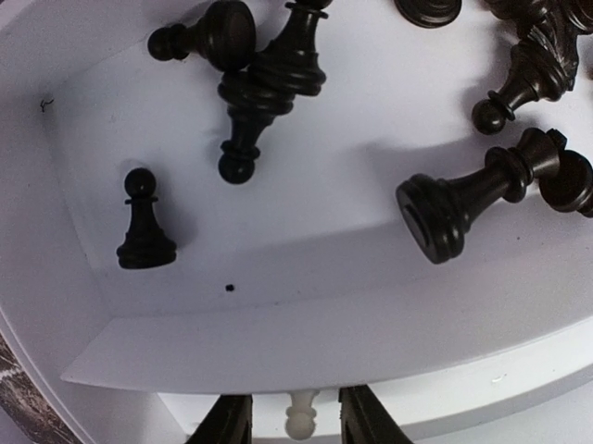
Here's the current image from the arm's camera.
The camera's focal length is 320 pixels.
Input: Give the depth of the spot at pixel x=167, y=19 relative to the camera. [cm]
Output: 5.9 cm
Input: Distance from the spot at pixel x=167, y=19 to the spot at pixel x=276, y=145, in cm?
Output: 4.0 cm
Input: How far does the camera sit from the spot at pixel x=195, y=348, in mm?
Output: 72 mm
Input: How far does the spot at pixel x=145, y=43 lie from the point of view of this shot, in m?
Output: 0.065 m
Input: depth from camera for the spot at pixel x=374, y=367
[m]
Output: 0.054 m
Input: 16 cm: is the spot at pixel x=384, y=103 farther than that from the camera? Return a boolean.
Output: False
